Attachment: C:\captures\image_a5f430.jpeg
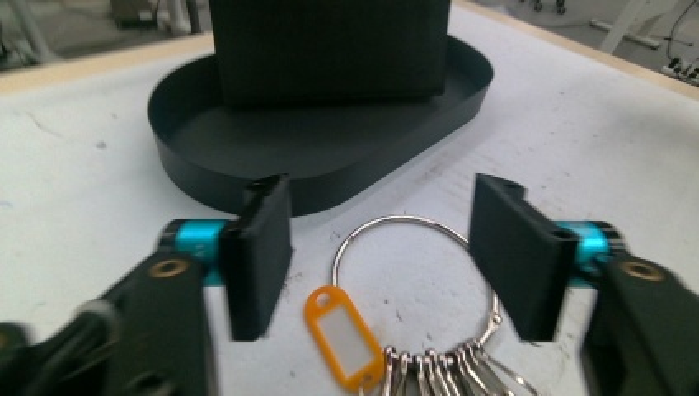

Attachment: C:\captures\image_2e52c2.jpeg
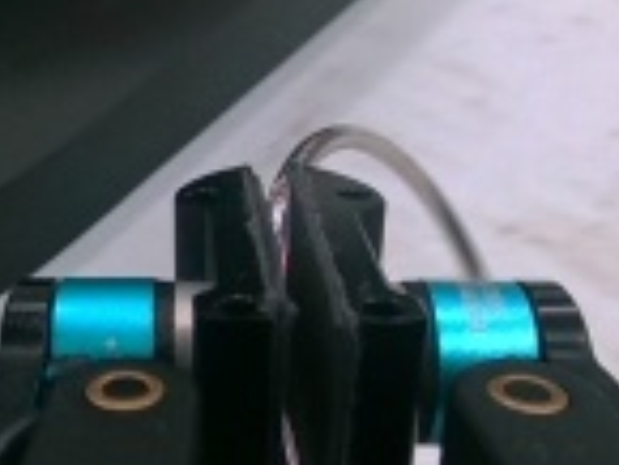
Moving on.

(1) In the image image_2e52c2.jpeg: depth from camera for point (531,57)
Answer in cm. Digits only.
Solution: 25.8
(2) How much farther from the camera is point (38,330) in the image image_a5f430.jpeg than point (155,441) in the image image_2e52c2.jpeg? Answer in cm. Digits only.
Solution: 8.0
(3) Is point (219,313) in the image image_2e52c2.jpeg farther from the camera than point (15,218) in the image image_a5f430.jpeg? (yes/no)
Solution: No.
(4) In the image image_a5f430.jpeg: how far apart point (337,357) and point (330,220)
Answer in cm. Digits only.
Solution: 7.9
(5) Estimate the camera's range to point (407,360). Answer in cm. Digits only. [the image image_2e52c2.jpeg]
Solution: 8.3
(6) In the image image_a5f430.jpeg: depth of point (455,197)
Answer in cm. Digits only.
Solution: 23.6
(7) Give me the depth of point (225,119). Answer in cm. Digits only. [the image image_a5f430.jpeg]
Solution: 26.5
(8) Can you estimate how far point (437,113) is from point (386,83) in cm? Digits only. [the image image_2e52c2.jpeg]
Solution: 1.6
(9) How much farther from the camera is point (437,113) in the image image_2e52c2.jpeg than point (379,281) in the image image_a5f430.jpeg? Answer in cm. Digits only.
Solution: 5.5
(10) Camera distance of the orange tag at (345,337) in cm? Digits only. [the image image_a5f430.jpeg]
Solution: 16.1
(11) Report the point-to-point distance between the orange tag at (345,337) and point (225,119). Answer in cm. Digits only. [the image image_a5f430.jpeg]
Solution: 18.4
